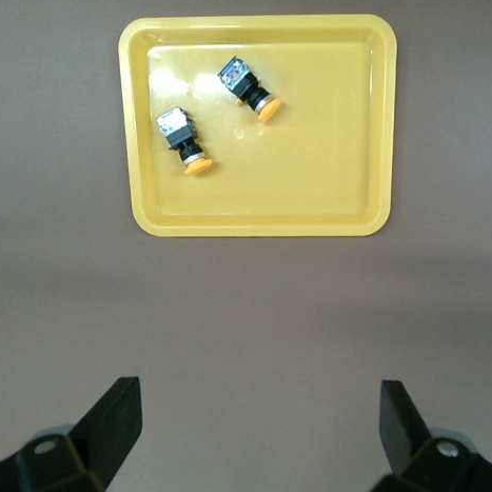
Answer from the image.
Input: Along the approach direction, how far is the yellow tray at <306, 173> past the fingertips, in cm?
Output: 39.4 centimeters or so.
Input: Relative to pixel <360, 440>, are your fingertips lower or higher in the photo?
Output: The fingertips are higher in the photo.
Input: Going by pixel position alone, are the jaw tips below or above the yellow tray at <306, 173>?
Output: In the frame, the jaw tips are below the yellow tray at <306, 173>.
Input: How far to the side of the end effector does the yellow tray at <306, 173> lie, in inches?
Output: Approximately 1.3 inches right.
